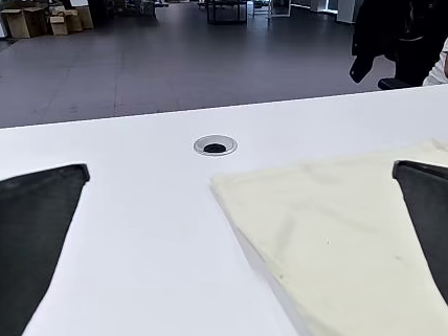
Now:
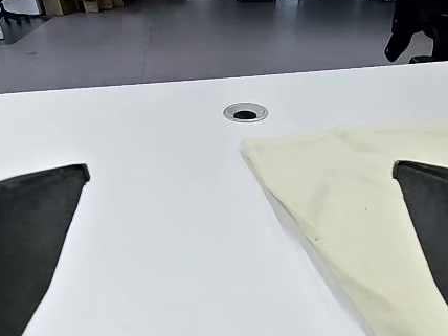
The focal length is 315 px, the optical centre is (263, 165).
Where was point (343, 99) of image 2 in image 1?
[309, 130]
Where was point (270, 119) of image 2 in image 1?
[239, 152]
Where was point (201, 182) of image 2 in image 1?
[170, 222]
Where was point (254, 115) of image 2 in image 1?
[224, 148]
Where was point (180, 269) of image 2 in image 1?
[148, 317]
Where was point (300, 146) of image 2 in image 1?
[268, 179]
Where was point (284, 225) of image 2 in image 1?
[251, 264]
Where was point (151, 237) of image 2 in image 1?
[119, 284]
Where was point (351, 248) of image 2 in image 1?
[314, 284]
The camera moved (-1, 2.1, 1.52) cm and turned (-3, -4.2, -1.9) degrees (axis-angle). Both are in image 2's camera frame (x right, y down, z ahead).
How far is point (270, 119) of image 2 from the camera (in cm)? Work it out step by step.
Same point in image 1: (239, 152)
Lens distortion: small
Without the rotation = (239, 152) rotated by (3, 4.2, 1.9) degrees = (263, 135)
Disparity in y = 135 − 119 = 16 px
Pixels from centre = 135 − 165 = -30 px
Depth = (focal length × move down − pixels from centre × move ahead) / disparity = (315 × 2.1 − (-30) × 1.52) / 16 = (661.5 − (-45.6)) / 16 = 707.1 / 16 = 44.2 cm
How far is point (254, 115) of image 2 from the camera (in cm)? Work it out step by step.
Same point in image 1: (224, 148)
Lens distortion: small
Without the rotation = (224, 148) rotated by (3, 4.2, 1.9) degrees = (248, 131)
Disparity in y = 131 − 115 = 16 px
Pixels from centre = 131 − 165 = -34 px
Depth = (focal length × move down − pixels from centre × move ahead) / disparity = (315 × 2.1 − (-34) × 1.52) / 16 = (661.5 − (-51.68)) / 16 = 713.18 / 16 = 44.6 cm
